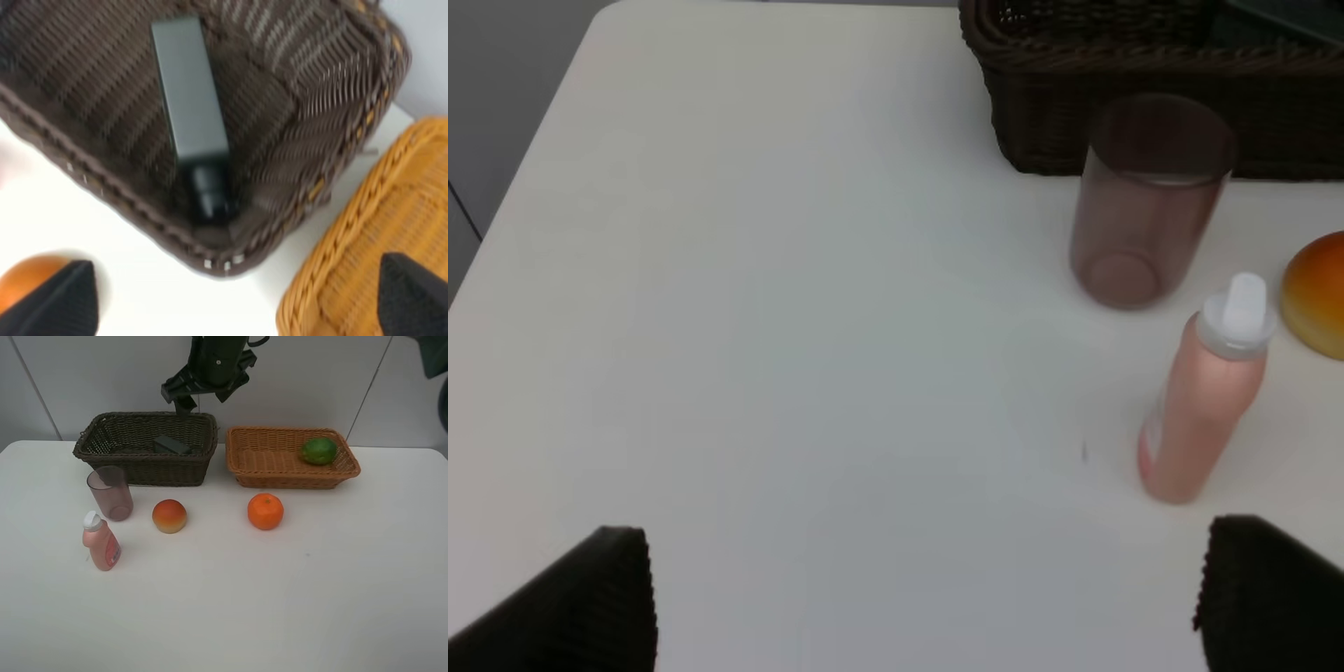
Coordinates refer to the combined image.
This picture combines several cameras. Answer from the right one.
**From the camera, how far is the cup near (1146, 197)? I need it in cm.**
Relative to the camera, the cup near (1146, 197) sits at a depth of 39.5 cm.

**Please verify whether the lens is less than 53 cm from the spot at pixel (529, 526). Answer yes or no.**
yes

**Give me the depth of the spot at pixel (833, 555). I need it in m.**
From where the picture was taken, the spot at pixel (833, 555) is about 0.390 m away.

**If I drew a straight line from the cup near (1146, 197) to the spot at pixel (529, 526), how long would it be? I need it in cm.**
The distance of the cup near (1146, 197) from the spot at pixel (529, 526) is about 32.6 cm.

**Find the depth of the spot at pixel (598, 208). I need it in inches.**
From the viewpoint of this photo, the spot at pixel (598, 208) is 20.5 in away.

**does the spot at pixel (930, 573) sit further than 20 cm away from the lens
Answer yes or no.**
yes

